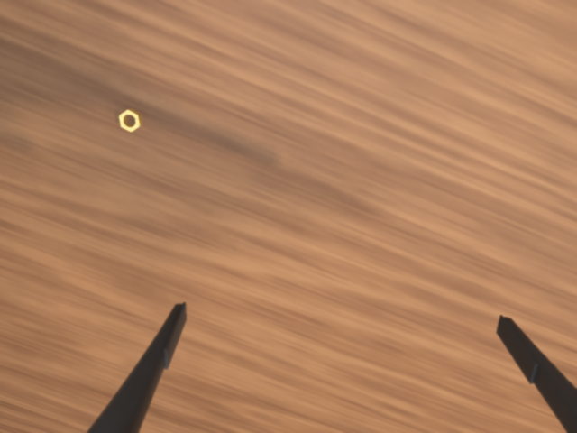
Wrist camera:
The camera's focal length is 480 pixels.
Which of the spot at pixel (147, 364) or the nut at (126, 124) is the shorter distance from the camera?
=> The spot at pixel (147, 364)
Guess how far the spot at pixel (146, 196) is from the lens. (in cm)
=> 26.3 cm
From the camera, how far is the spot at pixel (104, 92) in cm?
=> 24.4 cm
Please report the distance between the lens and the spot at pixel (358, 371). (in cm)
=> 29.8 cm
